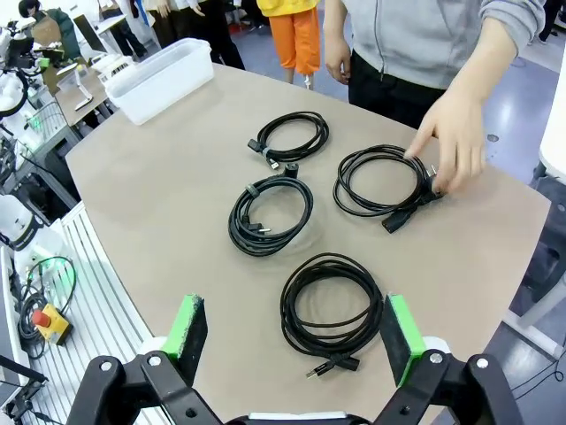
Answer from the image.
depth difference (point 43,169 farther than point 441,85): 87.3 centimetres.
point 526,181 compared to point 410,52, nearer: Point 410,52.
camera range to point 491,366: 8.3 centimetres.
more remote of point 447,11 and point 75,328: Point 75,328.
